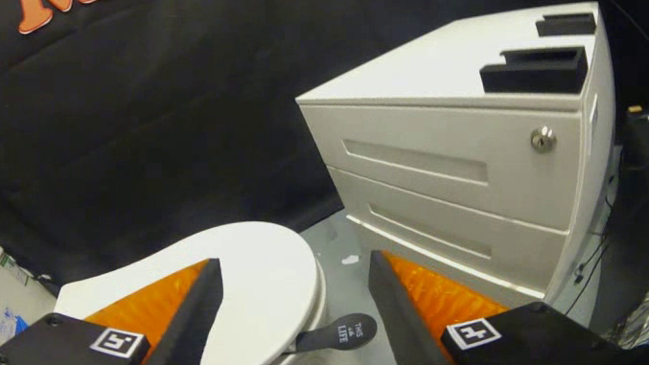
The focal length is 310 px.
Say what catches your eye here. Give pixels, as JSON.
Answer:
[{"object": "white drawer cabinet", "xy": [467, 163]}]

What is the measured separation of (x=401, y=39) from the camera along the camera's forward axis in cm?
102.9

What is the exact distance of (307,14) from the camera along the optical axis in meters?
1.01

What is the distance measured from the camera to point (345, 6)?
3.383ft

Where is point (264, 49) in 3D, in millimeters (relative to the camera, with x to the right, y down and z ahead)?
(-211, -542, 1012)

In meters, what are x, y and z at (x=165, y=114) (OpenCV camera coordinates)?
(-0.526, -0.246, 0.921)

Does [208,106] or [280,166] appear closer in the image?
[208,106]

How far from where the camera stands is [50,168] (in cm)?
77.5

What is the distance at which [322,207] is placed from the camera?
4.558ft

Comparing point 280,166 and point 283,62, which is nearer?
point 283,62

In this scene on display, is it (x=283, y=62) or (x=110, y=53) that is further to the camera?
(x=283, y=62)

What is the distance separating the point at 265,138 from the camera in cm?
113.6

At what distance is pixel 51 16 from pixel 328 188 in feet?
4.42

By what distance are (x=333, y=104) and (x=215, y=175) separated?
818 millimetres

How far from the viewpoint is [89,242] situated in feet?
3.16

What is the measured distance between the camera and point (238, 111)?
104.6 centimetres

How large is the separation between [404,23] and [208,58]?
714 millimetres

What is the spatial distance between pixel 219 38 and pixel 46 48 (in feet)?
2.04
